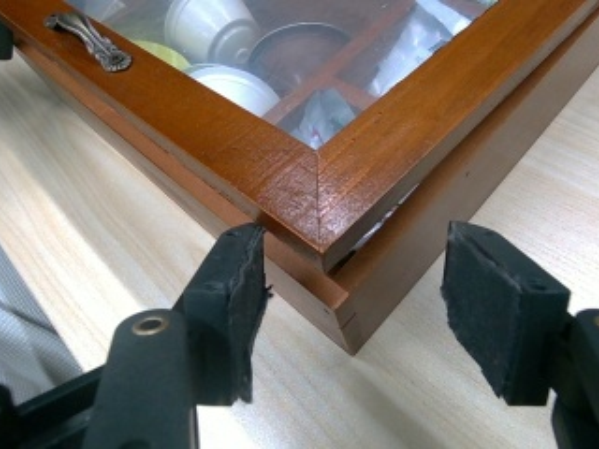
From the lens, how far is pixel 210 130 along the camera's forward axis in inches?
3.97

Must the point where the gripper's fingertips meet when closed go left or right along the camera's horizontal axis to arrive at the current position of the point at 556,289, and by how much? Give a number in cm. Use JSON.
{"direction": "right", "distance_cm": 2.8}

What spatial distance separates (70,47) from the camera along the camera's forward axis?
0.152 metres

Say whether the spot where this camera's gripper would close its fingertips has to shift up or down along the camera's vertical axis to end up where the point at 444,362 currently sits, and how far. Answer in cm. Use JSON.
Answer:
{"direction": "down", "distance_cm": 4.2}

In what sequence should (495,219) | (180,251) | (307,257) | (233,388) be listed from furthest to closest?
(180,251)
(495,219)
(307,257)
(233,388)

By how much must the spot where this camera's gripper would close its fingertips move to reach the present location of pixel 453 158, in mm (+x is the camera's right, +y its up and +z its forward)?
(32, 27, 9)

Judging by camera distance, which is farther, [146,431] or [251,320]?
[251,320]

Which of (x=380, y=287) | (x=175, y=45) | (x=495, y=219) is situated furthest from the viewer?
(x=175, y=45)

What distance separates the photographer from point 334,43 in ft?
0.534

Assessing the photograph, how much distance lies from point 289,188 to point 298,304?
0.066m

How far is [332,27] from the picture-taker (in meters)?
0.171

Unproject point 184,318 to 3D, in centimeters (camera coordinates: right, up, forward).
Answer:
(-1.9, -1.6, 6.8)

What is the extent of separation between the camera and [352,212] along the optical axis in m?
0.099

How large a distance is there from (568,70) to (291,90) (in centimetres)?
10.9

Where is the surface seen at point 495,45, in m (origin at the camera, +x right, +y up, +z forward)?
(0.062, 0.057, 0.125)

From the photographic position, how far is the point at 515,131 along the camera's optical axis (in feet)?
0.472

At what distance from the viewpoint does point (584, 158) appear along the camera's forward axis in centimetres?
17.1

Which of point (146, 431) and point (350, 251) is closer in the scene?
point (146, 431)

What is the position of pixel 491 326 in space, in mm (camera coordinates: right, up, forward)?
(37, -19, 76)

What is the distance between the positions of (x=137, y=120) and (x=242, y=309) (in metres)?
0.070

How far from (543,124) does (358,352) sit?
0.418ft

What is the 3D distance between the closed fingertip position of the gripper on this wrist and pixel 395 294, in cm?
4.1

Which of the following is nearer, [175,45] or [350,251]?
[350,251]

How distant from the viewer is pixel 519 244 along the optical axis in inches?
6.17

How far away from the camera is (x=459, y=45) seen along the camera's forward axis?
11.4 centimetres

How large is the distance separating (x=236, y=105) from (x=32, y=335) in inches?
9.59

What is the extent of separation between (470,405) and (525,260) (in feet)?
0.262
